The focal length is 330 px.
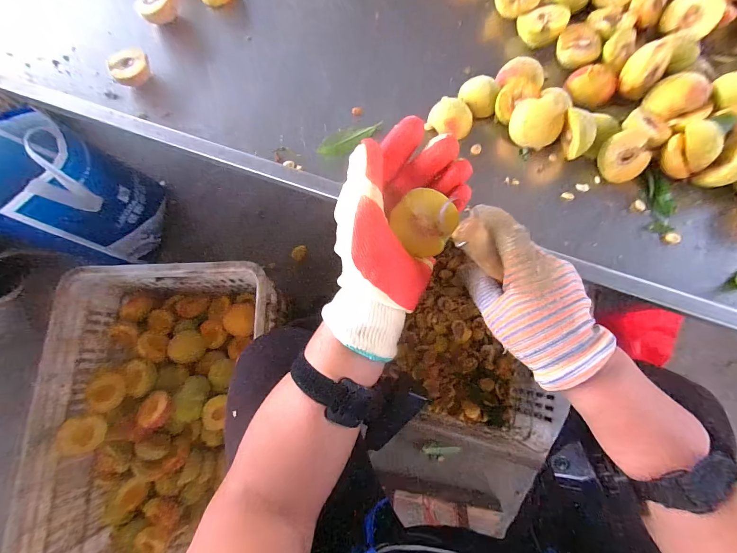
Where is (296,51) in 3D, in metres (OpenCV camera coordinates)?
(-0.115, -0.360, 0.523)

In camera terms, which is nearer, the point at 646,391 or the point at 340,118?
the point at 646,391

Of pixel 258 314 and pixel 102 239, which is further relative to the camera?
pixel 102 239

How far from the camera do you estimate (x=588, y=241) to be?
1.406 feet

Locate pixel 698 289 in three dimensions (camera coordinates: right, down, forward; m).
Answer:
(0.408, 0.016, 0.405)

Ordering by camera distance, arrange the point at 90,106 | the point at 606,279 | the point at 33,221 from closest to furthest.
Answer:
the point at 606,279
the point at 90,106
the point at 33,221

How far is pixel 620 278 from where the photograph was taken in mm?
374

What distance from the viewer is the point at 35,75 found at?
1.694ft

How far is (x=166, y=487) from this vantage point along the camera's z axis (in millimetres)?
606

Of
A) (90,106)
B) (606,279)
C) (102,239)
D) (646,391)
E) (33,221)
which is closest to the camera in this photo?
(646,391)

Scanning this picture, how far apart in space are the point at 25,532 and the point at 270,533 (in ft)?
1.80

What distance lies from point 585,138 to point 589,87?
0.10 metres

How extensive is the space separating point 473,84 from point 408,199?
0.971ft

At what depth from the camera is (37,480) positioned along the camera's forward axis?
514 mm

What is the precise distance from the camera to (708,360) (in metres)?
0.79

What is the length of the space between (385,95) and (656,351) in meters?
0.60

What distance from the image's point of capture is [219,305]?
2.307 feet

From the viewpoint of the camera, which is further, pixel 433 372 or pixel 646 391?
pixel 433 372

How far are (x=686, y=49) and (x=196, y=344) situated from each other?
36.59 inches

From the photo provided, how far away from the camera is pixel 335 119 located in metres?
0.48

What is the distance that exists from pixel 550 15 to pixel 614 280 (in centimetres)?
39.5

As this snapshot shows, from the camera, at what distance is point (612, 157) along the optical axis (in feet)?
1.39

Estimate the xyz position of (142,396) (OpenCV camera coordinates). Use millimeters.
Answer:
(-420, 222, 608)
